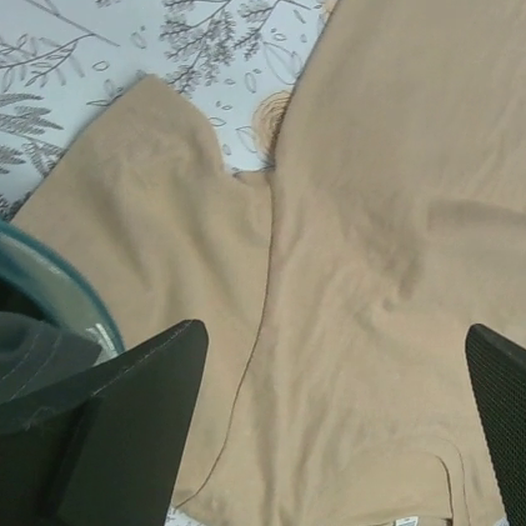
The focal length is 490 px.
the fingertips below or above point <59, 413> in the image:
above
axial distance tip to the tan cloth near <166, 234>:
9 centimetres
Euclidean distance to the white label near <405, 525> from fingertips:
36 centimetres
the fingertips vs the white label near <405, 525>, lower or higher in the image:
higher
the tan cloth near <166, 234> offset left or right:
9 centimetres to the left
